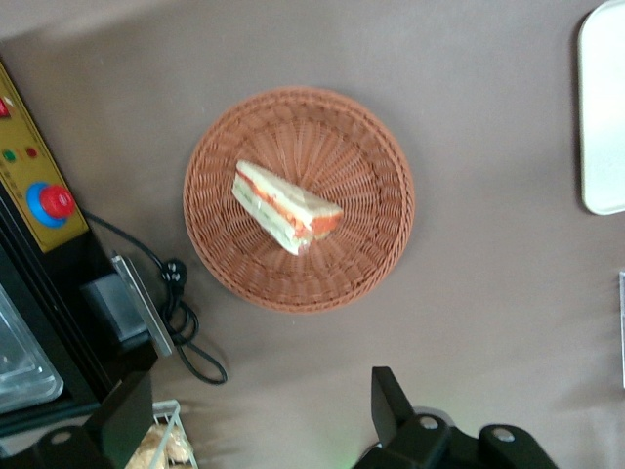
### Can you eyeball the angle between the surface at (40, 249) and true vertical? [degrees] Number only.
17

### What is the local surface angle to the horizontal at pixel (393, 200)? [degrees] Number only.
41

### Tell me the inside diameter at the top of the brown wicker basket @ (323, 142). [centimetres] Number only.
27.1

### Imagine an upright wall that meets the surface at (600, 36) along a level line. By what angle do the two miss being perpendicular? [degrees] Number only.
1

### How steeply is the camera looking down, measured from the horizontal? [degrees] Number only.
74

